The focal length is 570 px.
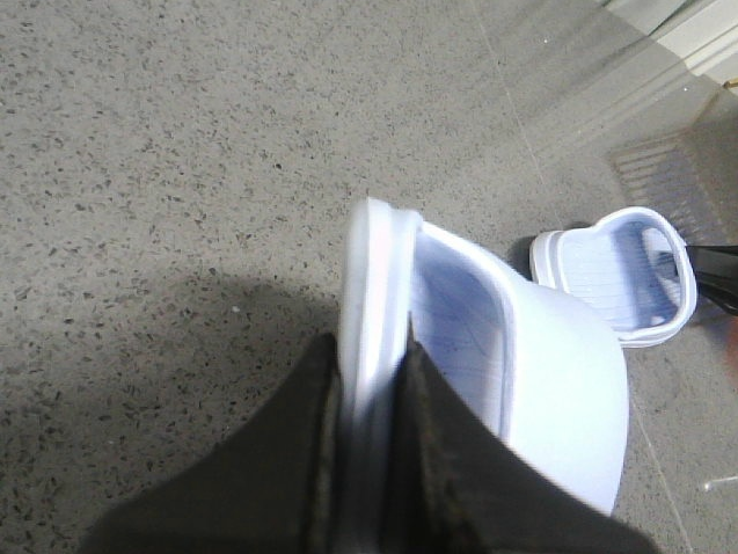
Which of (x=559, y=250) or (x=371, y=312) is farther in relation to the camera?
(x=559, y=250)

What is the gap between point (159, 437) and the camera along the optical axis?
0.197 metres

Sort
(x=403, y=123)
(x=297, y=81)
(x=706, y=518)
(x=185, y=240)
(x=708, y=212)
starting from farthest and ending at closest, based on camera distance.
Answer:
(x=708, y=212)
(x=706, y=518)
(x=403, y=123)
(x=297, y=81)
(x=185, y=240)

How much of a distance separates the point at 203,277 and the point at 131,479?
78 millimetres

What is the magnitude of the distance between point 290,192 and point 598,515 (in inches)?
9.14

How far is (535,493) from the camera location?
70 millimetres

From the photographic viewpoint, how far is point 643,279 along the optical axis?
1.520 feet

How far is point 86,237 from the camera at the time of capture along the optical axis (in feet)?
0.678

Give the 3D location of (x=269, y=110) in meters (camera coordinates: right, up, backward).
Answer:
(-0.052, 0.086, -0.292)

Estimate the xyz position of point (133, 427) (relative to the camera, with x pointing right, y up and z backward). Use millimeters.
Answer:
(-78, -50, -193)

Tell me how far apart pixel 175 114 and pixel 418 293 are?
15.0cm

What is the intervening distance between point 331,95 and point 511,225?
0.158m

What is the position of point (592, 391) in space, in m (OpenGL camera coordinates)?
(0.063, -0.032, -0.164)

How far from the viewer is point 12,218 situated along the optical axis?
0.633ft

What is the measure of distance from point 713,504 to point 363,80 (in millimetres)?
392

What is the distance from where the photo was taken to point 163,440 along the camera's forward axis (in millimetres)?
197

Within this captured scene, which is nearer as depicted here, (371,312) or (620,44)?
(371,312)

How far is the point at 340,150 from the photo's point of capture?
315 millimetres

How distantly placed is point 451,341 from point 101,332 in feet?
0.391

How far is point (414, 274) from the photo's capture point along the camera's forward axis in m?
0.173

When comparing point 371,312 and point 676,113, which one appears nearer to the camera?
point 371,312

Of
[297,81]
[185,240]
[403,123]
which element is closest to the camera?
[185,240]

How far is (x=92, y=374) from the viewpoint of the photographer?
19.1 cm
